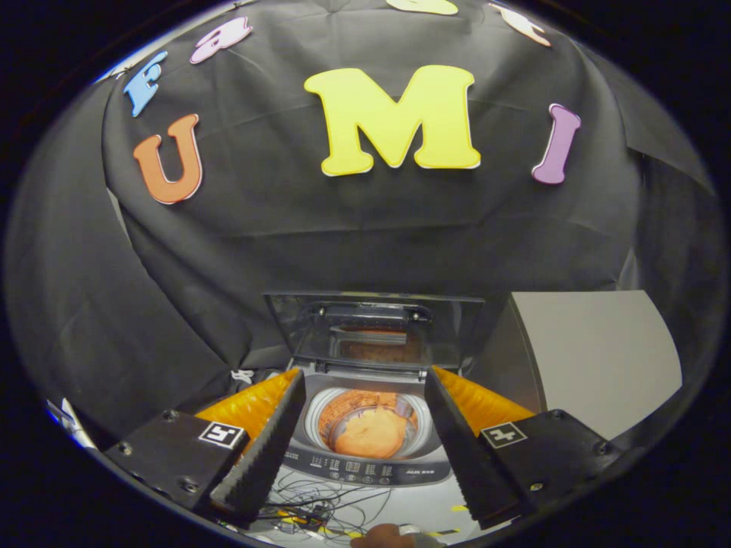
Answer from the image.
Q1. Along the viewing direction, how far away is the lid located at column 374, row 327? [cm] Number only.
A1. 38.7

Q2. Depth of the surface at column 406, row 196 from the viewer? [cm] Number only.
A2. 57.0

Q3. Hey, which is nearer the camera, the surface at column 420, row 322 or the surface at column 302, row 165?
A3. surface at column 420, row 322

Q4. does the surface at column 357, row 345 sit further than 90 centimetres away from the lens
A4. No.

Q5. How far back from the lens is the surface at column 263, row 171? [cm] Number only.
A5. 54.2

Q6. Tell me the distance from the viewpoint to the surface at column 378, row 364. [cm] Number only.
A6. 45.9

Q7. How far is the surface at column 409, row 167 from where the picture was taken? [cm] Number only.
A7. 50.8

